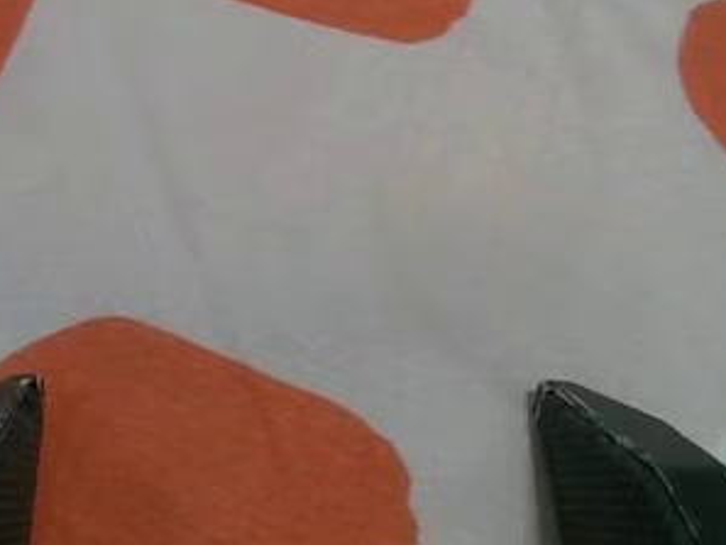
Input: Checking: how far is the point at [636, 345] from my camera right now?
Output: 12.6 centimetres
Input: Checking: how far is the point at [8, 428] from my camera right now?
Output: 8.6 centimetres
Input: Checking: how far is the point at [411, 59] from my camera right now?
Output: 14.7 centimetres
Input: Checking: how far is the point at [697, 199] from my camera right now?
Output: 13.9 centimetres
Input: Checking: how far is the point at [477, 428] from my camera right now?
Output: 11.2 centimetres
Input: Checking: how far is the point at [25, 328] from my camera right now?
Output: 10.8 centimetres
